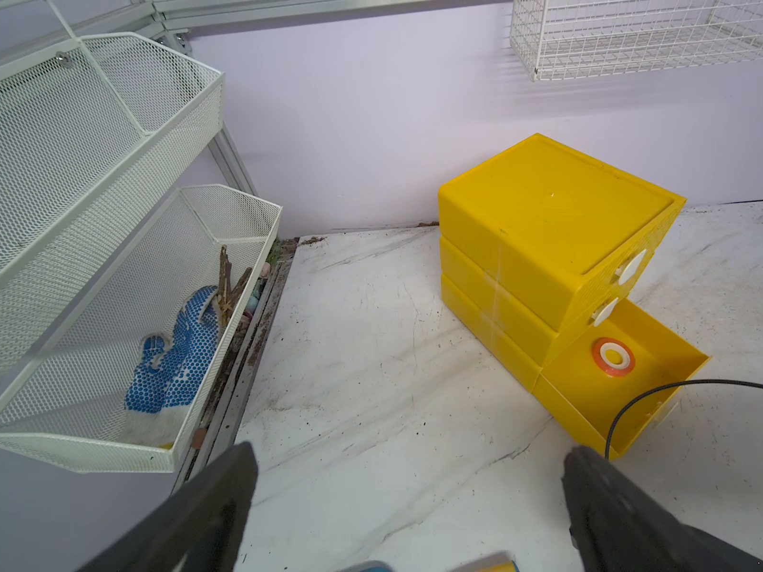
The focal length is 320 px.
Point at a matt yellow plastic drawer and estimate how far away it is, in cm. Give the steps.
Position in the image: (559, 223)
Edges: (493, 157), (636, 279)
Size in the image = √((636 − 493)² + (279 − 157)²) = 188 px
Physical size ≈ 21.7 cm
Distance = focal length × physical size ÷ size in the image = 320 × 21.7 ÷ 188 = 36.9 cm
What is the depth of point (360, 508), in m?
0.389
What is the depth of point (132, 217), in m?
0.267
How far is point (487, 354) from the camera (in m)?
0.501
